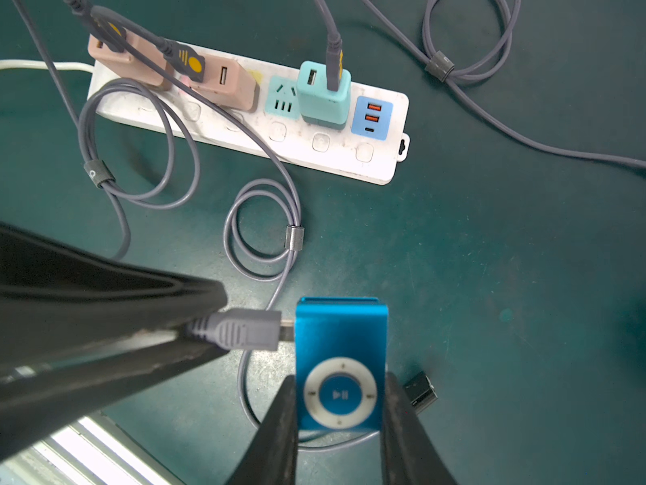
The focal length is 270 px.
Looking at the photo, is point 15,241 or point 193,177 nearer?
point 15,241

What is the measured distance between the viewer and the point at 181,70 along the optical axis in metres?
0.203

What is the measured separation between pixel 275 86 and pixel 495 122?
224 millimetres

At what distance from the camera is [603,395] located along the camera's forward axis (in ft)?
0.863

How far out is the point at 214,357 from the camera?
92 millimetres

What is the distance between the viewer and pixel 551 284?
0.878 feet

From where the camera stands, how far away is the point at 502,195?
0.892ft

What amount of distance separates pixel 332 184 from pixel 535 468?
33.8 cm

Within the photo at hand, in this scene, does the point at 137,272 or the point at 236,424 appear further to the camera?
the point at 236,424

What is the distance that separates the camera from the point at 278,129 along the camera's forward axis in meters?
0.259

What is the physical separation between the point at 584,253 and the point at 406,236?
7.13 inches

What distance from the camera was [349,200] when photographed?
0.931 ft

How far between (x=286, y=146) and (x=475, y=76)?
20.4 cm

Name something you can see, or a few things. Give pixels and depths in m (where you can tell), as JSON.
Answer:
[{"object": "pink charger", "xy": [227, 84], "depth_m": 0.218}, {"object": "teal charger", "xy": [324, 98], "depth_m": 0.209}, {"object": "grey cable plug", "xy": [244, 330]}, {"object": "white power strip", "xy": [316, 142], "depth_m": 0.257}]

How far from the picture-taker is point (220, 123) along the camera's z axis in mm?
265

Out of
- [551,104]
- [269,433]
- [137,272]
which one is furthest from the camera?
[551,104]

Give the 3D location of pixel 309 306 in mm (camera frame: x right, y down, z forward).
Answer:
(-4, 18, 86)

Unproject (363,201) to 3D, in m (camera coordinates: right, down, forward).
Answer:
(0.044, -0.041, 0.283)
